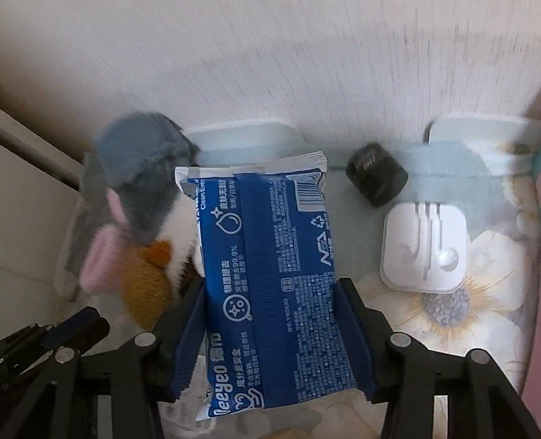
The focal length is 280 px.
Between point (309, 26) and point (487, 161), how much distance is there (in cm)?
17.8

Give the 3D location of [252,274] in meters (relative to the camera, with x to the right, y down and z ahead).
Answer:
(-0.007, 0.021, 0.110)

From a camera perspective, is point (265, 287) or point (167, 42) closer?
point (265, 287)

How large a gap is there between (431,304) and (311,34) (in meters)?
0.201

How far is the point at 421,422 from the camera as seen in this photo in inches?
1.76

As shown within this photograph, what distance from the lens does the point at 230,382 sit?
0.095 m

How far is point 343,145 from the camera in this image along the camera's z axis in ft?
0.784

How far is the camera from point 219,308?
10.4cm

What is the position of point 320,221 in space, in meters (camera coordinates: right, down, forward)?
(0.021, 0.001, 0.121)

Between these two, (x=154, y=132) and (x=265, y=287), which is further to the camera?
(x=154, y=132)

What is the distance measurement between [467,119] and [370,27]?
108 millimetres

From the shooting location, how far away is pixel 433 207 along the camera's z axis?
0.618 ft

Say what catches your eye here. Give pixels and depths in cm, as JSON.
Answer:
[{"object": "earphone case", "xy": [422, 247], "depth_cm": 18.5}, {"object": "small jar", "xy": [376, 175], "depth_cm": 20.0}, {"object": "wipes pack", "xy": [270, 265], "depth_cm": 11.2}]

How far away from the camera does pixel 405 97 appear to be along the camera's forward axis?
184mm

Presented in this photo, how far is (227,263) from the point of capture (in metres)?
0.110

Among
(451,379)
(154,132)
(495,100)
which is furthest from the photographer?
(154,132)

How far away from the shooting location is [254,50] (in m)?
0.165

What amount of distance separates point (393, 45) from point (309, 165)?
0.108 metres
